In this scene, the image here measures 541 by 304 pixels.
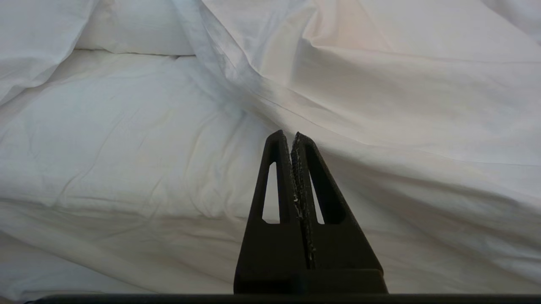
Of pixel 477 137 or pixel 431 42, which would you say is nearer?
pixel 477 137

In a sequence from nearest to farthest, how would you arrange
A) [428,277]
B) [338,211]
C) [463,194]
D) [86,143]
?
[338,211], [463,194], [428,277], [86,143]

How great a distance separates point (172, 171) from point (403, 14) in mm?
279

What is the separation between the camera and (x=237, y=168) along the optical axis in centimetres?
28.0

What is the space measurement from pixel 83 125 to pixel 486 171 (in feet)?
1.30

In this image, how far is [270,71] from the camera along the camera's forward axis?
0.19m

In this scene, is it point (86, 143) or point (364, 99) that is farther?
point (86, 143)

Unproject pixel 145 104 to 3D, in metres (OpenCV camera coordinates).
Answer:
(-0.159, -0.062, 0.342)

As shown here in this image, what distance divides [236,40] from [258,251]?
20.8 cm

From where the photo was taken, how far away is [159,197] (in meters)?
0.28

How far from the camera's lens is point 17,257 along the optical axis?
43.9cm

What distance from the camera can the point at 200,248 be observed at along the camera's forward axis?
32.0 centimetres

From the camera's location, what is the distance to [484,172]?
179mm

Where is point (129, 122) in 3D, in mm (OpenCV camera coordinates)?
(-168, -37, 322)

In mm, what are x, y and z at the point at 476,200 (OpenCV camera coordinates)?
(128, 29, 170)

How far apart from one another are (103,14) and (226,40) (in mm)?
271

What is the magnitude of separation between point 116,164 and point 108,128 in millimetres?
54

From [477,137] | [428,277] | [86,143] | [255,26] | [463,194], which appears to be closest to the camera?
[463,194]

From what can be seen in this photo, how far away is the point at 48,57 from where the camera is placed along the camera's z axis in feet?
1.20

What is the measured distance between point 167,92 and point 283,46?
22.5cm

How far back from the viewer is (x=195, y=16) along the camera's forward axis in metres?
0.32

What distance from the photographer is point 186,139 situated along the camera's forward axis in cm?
30.3

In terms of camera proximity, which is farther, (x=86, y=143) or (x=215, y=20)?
(x=86, y=143)
